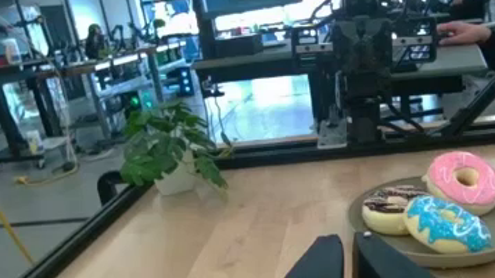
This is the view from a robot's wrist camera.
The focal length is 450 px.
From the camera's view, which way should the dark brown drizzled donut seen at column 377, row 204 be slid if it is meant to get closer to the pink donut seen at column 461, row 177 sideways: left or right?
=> right
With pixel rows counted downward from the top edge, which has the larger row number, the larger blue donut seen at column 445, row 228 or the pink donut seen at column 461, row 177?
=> the larger blue donut
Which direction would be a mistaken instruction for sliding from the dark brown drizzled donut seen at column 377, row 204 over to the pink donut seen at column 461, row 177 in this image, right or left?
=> left
